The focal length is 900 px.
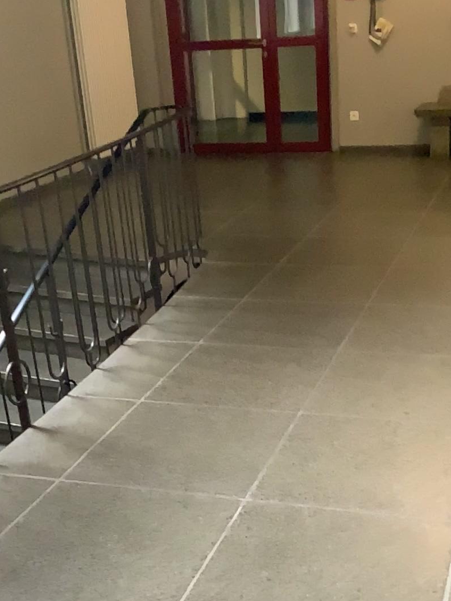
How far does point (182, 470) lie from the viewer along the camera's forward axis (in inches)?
122

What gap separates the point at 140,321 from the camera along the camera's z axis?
15.4 ft

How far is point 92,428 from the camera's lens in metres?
3.49

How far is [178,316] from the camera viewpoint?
15.4ft

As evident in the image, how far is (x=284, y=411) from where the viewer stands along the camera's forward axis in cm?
350

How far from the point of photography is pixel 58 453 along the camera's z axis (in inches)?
130

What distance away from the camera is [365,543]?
259cm

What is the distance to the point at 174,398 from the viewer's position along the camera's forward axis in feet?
12.2

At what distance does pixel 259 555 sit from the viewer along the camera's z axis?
2583 millimetres
